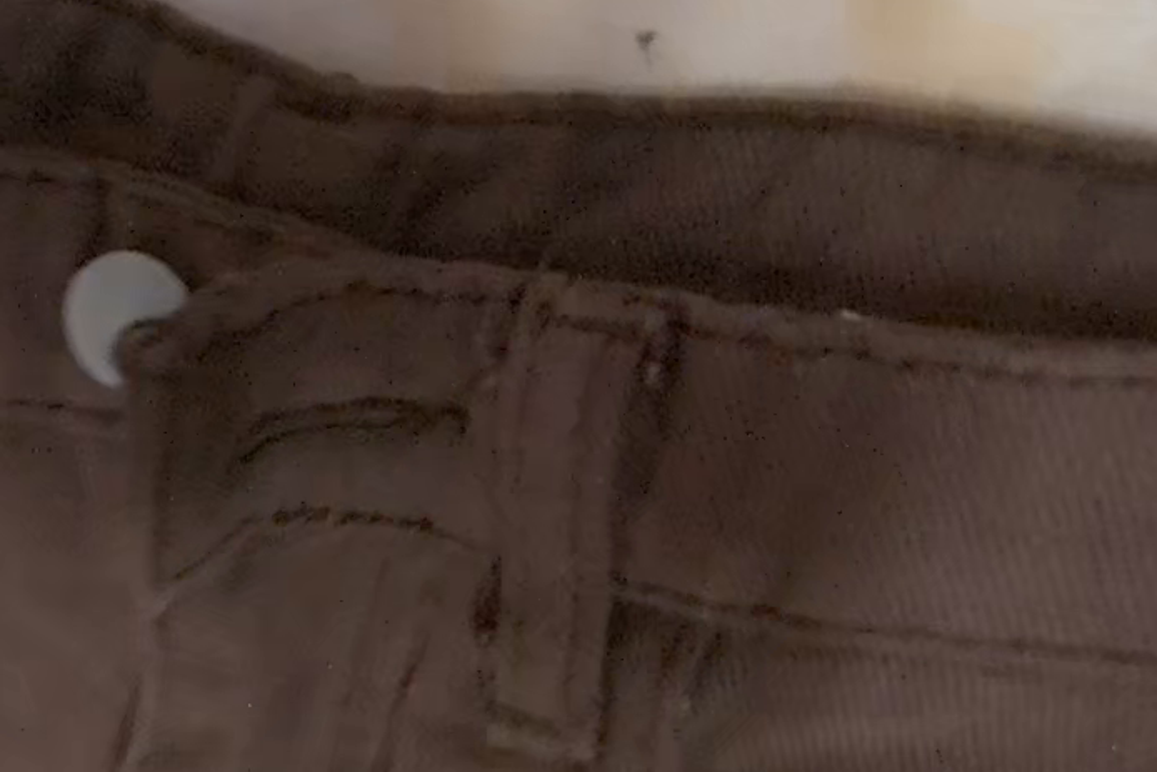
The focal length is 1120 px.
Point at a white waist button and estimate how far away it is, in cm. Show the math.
Pixel: (122, 319)
Opposite edges: (75, 361), (153, 257)
Size in the image = √((153 - 75)² + (361 - 257)²) = 130 px
Real size ≈ 1.7 cm
Distance from the camera = focal length × real size / size in the image = 1120 × 1.7 / 130 = 14.6 cm
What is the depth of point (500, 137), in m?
0.138
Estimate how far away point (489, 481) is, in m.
0.141
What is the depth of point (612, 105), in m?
0.133
